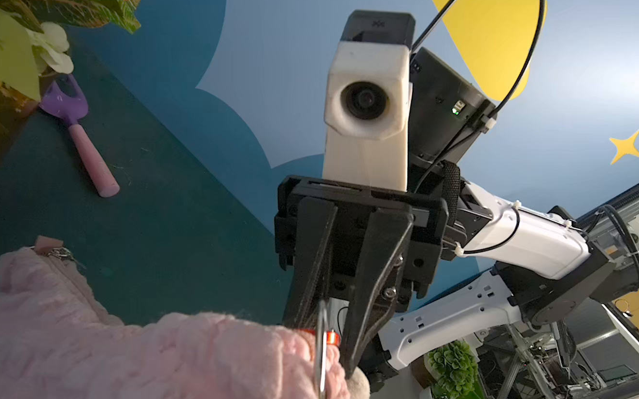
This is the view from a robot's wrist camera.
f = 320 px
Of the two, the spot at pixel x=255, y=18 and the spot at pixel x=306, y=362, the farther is the spot at pixel x=255, y=18.
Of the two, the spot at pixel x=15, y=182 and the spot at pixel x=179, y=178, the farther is the spot at pixel x=179, y=178.
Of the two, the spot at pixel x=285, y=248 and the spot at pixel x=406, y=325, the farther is the spot at pixel x=406, y=325.
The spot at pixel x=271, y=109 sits 0.636 meters from the camera.
